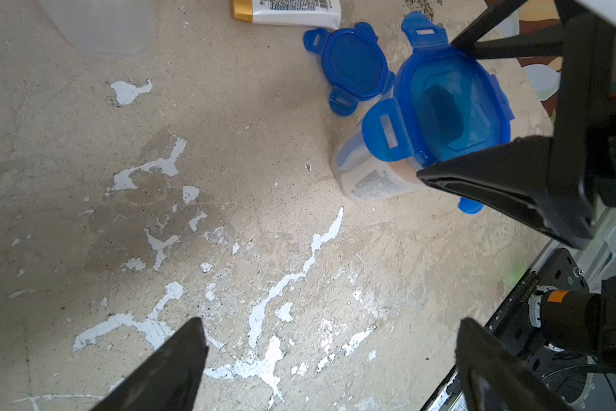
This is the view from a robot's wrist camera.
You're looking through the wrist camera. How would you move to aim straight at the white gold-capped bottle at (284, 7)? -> 4.9 cm left and 10.1 cm up.
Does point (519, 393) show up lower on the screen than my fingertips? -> Yep.
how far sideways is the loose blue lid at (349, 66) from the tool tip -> 2.1 cm right.
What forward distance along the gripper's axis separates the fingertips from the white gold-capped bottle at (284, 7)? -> Approx. 27.4 cm.
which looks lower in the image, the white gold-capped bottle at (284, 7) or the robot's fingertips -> The robot's fingertips.
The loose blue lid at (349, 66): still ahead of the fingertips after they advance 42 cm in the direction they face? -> Nope.
